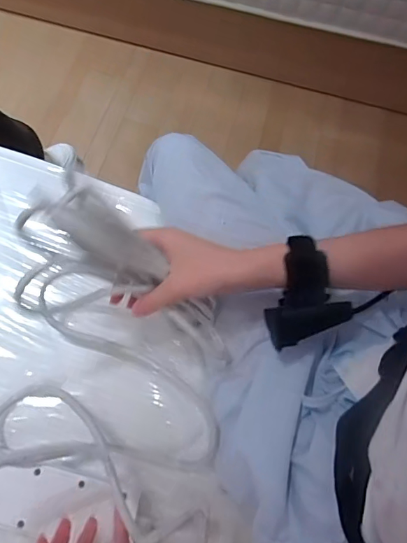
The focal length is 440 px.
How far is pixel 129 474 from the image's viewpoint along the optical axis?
0.485 m

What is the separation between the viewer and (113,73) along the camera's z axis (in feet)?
3.936

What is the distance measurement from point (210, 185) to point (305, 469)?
0.293 meters

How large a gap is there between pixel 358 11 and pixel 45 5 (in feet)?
2.803

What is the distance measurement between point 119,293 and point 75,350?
128 millimetres

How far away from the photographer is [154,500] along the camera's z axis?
478 mm

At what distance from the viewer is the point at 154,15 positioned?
104.5cm

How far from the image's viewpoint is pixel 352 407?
1.306 ft

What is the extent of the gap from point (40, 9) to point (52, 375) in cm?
113.2

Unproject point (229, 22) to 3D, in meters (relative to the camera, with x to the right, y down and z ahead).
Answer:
(0.065, -0.642, 1.006)

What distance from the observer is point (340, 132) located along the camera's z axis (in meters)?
1.189

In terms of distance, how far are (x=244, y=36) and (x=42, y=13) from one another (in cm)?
61.8

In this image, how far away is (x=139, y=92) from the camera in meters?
1.211

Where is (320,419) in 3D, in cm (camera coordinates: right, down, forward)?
(10.0, 11.8, 43.4)

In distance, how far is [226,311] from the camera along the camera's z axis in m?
0.479

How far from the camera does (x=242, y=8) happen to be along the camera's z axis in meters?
0.942

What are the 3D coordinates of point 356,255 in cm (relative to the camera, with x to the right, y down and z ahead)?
(13.0, -2.3, 39.5)

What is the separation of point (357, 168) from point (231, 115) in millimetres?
377
